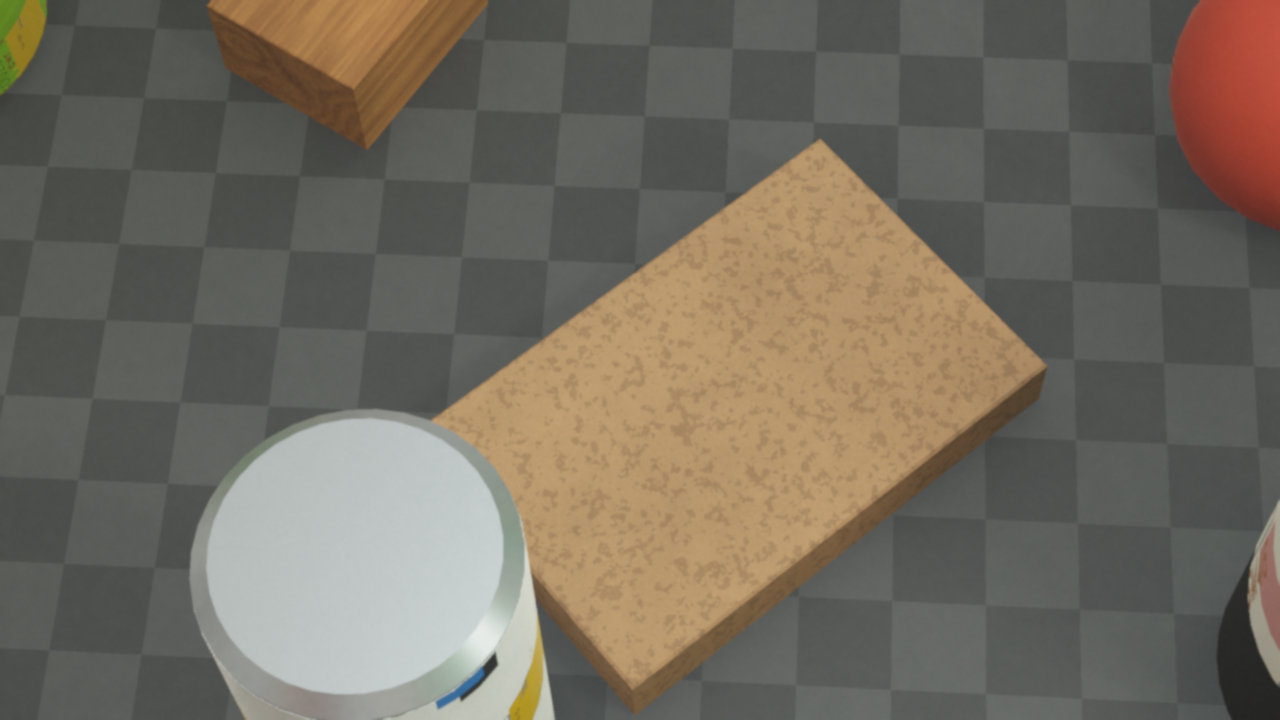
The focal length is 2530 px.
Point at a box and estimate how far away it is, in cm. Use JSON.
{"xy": [739, 418], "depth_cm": 61.6}
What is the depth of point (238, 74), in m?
0.687
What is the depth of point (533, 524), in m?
0.605
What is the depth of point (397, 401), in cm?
64.3
